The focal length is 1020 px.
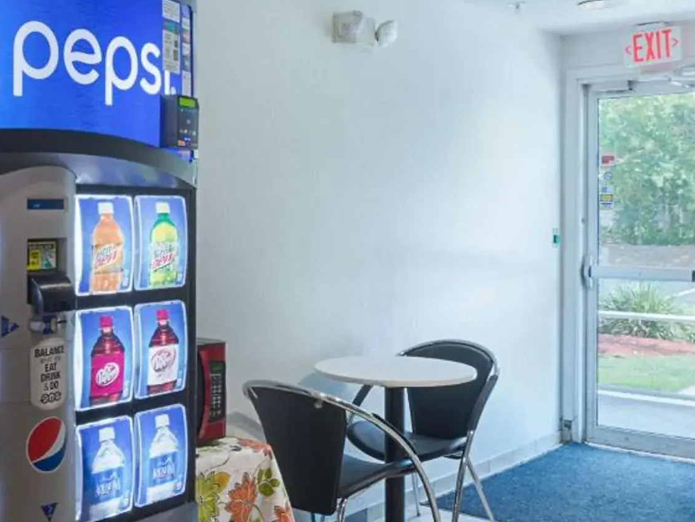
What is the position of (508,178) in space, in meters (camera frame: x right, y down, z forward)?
(0.91, -0.49, 6.22)

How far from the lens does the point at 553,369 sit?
680 centimetres

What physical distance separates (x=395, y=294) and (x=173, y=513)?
291 centimetres

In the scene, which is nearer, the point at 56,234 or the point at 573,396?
the point at 56,234

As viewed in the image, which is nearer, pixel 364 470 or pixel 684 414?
pixel 364 470

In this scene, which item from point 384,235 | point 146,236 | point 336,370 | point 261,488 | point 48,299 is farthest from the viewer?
point 384,235

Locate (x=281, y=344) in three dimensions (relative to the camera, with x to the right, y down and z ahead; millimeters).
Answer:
(-286, 345, 4292)

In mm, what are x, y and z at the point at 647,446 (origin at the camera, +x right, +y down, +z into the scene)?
(1769, 1119, 6687)

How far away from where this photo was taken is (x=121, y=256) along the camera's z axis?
2.13 m

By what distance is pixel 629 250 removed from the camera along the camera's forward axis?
6.77 m

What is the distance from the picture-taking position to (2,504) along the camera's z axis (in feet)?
5.95

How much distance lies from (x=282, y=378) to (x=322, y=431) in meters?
0.69

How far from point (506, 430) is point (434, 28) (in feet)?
7.54

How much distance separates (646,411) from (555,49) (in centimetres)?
232

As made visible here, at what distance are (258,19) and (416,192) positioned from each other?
150cm

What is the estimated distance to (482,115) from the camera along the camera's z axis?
5.90 m

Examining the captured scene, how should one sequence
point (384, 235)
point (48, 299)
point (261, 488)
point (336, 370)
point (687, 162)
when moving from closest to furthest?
point (48, 299)
point (261, 488)
point (336, 370)
point (384, 235)
point (687, 162)

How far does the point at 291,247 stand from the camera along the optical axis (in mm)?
4322

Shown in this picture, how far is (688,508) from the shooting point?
5505 millimetres

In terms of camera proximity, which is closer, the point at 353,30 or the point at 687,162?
the point at 353,30

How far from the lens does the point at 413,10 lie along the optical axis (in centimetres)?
521

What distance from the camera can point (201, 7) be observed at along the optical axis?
3747 mm

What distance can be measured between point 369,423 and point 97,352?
8.67ft
